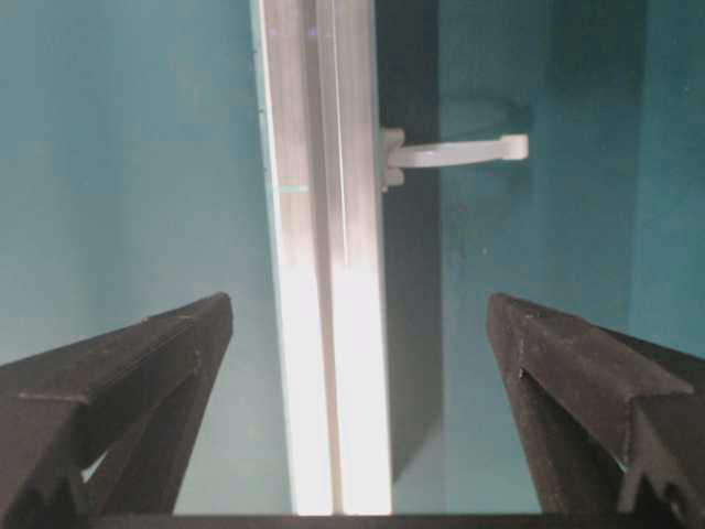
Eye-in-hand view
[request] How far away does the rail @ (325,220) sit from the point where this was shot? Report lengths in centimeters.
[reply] approx. 20.1 cm
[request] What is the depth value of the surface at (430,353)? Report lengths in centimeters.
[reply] approx. 26.8 cm
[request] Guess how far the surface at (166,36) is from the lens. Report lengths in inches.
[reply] approx. 9.4 in
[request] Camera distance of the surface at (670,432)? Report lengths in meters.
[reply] approx. 0.083 m
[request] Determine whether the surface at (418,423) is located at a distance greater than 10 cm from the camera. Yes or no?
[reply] yes
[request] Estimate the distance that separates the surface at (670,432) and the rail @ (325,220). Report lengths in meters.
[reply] approx. 0.130 m
